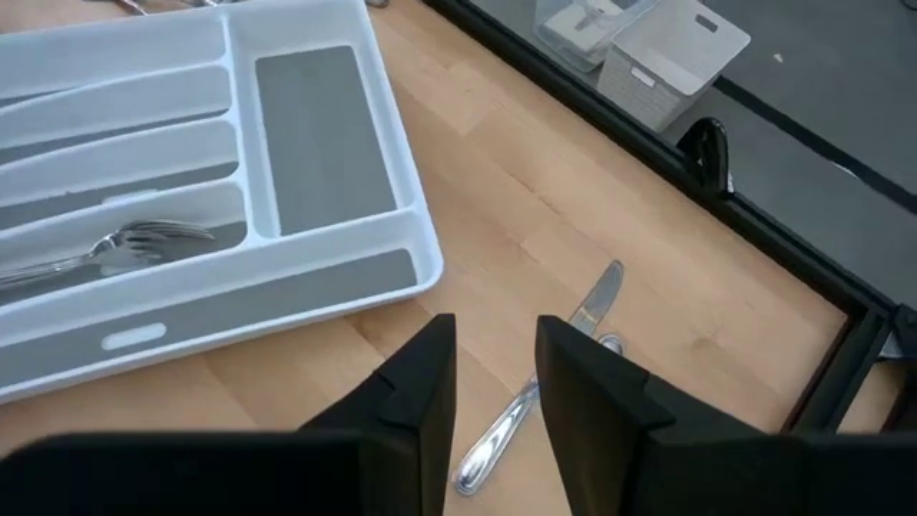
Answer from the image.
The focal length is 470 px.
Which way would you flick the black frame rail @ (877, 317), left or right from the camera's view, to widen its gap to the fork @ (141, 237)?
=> right
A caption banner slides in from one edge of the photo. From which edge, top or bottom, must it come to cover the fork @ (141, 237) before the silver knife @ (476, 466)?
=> top
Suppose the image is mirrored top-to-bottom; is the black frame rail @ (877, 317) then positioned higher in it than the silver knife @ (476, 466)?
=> no
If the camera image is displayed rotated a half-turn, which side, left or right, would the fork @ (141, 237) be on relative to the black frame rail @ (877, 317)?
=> right
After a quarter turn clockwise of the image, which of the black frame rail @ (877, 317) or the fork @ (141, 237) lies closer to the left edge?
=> the black frame rail
